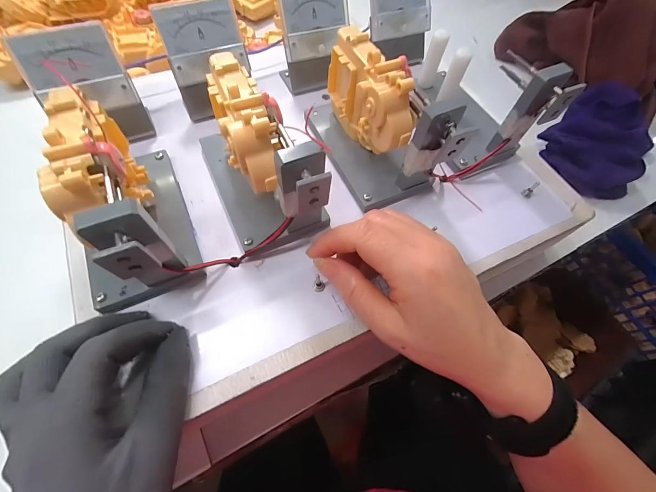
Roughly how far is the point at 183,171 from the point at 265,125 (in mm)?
119

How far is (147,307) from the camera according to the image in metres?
0.203

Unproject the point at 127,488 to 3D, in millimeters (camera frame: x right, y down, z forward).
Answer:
(-94, 113, 144)

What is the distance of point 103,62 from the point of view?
9.16 inches

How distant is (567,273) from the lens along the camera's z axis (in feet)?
3.099

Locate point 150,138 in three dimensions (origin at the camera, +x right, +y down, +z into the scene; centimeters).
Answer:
(-15.8, -9.6, 27.5)

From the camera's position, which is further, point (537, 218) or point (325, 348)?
point (537, 218)

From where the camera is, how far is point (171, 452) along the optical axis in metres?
0.165

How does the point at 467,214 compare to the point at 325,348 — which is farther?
the point at 467,214

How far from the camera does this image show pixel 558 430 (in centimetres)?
18.8

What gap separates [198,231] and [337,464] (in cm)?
45.8

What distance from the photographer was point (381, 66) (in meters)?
0.209

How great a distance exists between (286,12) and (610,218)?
0.406 meters

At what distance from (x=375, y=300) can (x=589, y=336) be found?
1067 millimetres

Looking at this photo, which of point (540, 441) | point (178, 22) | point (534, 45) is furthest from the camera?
point (534, 45)

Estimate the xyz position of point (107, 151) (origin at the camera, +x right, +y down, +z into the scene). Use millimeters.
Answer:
(-120, -52, 169)

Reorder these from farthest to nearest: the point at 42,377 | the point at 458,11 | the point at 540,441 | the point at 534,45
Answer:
the point at 458,11 > the point at 534,45 > the point at 540,441 > the point at 42,377

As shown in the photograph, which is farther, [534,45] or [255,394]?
[534,45]

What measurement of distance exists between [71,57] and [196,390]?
25.3cm

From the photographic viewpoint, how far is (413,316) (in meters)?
0.177

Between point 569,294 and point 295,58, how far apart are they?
106.9 cm

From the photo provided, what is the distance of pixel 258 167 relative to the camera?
0.627 ft

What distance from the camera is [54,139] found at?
16.2 centimetres
